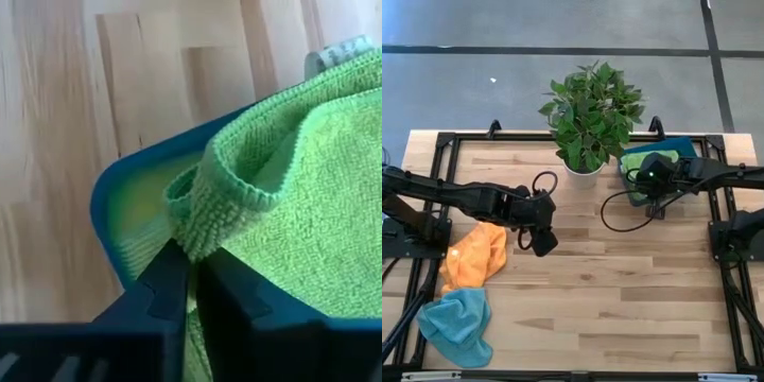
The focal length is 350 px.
For this image, determine the depth of the green towel at <345, 182>. Report lengths in mm.
Around 136 mm

how much further back is the surface at <69, 136> compared to the surface at <144, 273>
Report lengths in mm.
Around 105 mm

what is distance of the surface at <101, 102> to the camera
Report lengths in mm.
Around 188 mm

Are the camera and the surface at <354, 190> separated by more than 210 mm?
No

How far from the camera would you say the surface at <245, 364> is in mm?
Around 61 mm

From this vantage point, how far off is the surface at <114, 78> in mm?
Around 191 mm

Depth estimate for the surface at <95, 29>, please. Report lengths in mm.
Around 189 mm

